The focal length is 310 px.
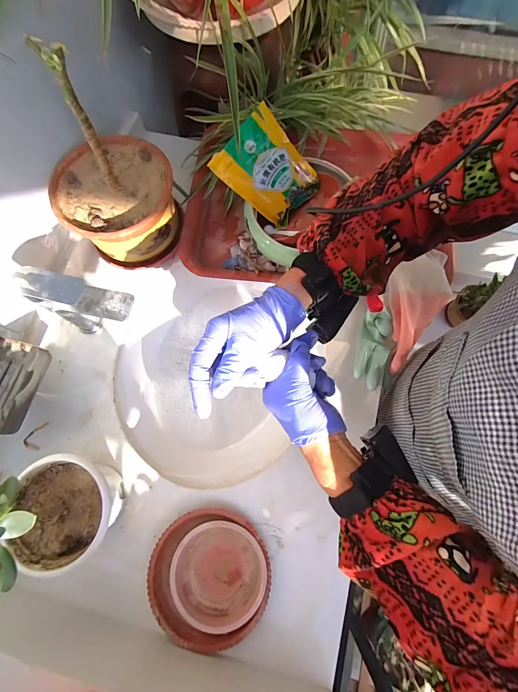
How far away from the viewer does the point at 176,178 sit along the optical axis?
68.2cm

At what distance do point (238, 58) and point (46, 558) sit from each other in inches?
30.91

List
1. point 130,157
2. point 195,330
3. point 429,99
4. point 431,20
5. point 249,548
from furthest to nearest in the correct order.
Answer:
1. point 429,99
2. point 431,20
3. point 195,330
4. point 130,157
5. point 249,548

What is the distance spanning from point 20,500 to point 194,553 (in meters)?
0.25

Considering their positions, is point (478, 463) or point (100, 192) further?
point (100, 192)

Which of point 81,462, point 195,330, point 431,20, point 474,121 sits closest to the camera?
point 474,121

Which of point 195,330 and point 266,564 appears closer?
point 266,564

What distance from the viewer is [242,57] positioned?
50.2 cm

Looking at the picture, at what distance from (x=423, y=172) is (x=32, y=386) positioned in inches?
22.01

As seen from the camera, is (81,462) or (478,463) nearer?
(478,463)

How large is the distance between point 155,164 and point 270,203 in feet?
0.64

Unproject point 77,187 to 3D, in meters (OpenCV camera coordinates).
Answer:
(-0.294, -0.256, 0.504)

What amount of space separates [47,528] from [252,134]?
63.4cm

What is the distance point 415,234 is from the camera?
33.1cm

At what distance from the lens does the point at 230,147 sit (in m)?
0.49

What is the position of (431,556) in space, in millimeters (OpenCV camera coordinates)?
(148, 180, 267)

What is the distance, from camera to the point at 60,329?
57.0 centimetres

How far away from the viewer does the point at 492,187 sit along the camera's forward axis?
25.6 centimetres

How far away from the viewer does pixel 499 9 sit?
131.2 cm

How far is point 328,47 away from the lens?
666 mm

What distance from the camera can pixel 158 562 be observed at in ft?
1.51

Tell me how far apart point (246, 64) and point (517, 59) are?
5.768 feet

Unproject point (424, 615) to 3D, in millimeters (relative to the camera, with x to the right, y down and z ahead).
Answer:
(134, 218, 252)
